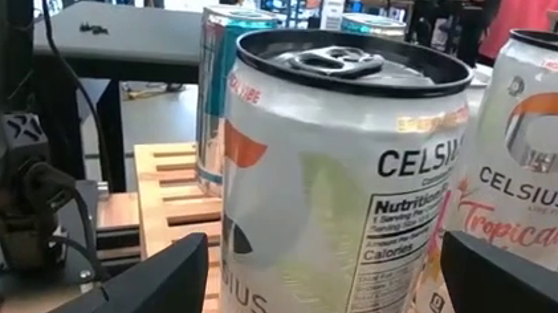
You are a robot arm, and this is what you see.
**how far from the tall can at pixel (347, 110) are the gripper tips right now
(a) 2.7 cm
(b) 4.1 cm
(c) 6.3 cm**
(b) 4.1 cm

